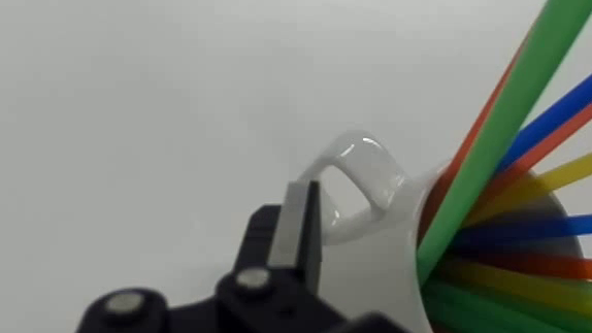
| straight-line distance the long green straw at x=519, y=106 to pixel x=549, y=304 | 12.0 centimeters |
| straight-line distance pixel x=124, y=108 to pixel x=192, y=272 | 7.5 centimeters |
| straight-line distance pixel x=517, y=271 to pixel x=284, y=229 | 16.1 centimeters |
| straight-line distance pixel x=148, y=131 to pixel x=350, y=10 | 13.7 centimeters |
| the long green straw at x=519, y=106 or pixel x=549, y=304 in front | the long green straw at x=519, y=106 |
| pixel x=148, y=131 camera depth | 30.9 centimeters |
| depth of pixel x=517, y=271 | 27.1 centimeters |
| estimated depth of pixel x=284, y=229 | 13.9 centimeters |
